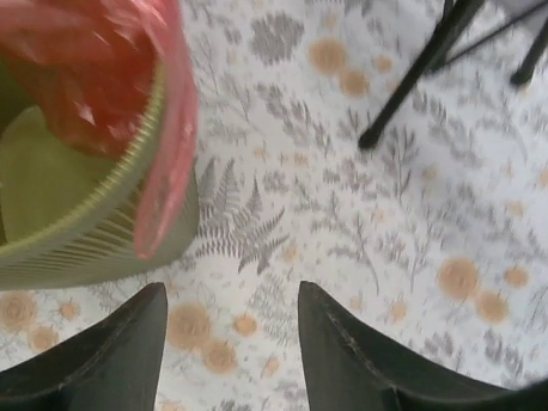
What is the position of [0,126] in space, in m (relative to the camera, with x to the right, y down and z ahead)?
(-0.281, -0.082, 0.464)

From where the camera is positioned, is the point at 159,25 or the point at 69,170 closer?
the point at 159,25

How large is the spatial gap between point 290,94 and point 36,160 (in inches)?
10.74

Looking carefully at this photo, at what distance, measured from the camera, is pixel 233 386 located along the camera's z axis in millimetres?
432

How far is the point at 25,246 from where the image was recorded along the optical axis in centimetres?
16.8

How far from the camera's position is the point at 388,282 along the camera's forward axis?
0.460 metres

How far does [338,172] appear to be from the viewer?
483 millimetres

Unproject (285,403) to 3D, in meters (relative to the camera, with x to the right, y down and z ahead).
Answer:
(0.011, 0.185, 0.430)

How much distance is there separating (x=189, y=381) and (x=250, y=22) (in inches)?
14.92

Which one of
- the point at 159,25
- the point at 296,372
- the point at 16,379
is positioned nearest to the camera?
the point at 16,379

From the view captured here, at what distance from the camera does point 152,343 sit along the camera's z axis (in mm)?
122

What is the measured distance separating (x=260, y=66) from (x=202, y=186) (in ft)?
0.473

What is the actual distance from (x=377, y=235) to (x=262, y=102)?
18.0 cm

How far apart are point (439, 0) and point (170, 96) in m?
0.455

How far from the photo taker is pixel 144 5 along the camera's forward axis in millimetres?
172

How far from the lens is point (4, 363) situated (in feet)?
1.400

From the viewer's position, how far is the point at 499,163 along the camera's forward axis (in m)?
0.492

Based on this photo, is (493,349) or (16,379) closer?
(16,379)

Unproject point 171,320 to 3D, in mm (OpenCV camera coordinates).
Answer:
(-99, 112, 443)

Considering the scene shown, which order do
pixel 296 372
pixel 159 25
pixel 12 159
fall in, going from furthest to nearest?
pixel 12 159
pixel 296 372
pixel 159 25

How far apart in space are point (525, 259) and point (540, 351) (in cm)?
8.7

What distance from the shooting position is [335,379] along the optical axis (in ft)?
0.318

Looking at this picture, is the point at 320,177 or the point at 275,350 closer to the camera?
the point at 275,350
